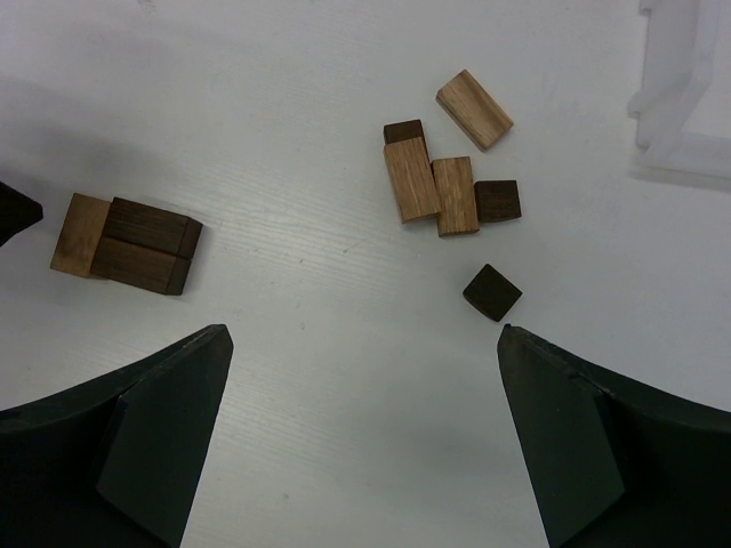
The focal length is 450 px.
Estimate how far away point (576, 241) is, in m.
0.357
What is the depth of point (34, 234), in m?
0.358
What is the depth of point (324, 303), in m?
0.354
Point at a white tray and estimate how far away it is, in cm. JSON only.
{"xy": [685, 103], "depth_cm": 30.7}
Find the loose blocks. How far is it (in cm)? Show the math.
Location: (446, 188)
Edges: (450, 158), (459, 234)
Apparent span = √((459 - 450)² + (234 - 158)²) = 77 px
Real span ≈ 6.0 cm
Depth = focal length · real span / apparent span = 450 · 6.0 / 77 = 35.1 cm
